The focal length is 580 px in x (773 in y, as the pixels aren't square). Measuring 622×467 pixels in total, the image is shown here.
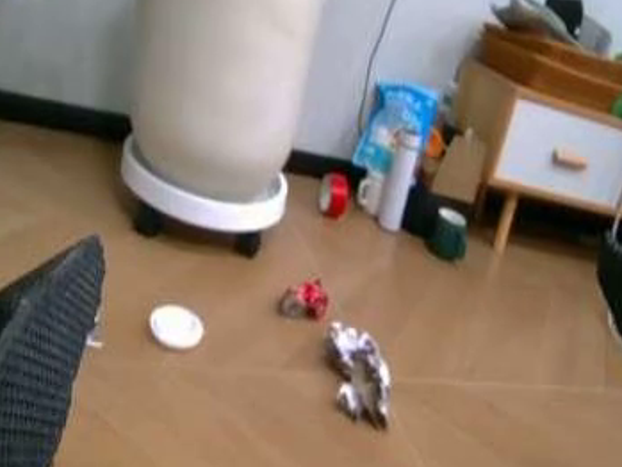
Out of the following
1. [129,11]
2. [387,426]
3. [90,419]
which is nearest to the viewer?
[90,419]

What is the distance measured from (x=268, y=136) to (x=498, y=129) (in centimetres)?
79.2

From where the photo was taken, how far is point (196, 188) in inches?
48.21

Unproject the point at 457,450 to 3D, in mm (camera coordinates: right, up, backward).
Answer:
(251, -281, -995)

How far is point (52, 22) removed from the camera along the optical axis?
4.928ft

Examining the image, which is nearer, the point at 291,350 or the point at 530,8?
the point at 291,350

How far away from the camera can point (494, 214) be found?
6.747ft

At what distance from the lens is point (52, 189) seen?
1303 millimetres

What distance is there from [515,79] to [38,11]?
1356mm

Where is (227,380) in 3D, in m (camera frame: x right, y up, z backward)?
(-0.143, -0.186, -0.961)

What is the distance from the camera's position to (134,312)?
103.2cm

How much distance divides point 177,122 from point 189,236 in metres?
0.230

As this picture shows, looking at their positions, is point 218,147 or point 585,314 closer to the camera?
point 218,147

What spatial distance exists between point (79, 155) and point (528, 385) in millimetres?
1172

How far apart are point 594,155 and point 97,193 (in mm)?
1438

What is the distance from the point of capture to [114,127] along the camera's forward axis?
162.1 centimetres

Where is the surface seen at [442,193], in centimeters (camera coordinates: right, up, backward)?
(38.4, 8.9, -170.2)

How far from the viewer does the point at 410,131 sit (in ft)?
5.453

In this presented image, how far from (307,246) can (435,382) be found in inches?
17.69

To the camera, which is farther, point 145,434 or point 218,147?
point 218,147

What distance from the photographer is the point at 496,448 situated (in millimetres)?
1033

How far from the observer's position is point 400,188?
166.5 cm

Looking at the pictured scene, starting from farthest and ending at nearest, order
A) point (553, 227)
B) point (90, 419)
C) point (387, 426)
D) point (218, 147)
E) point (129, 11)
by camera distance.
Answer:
point (553, 227) → point (129, 11) → point (218, 147) → point (387, 426) → point (90, 419)
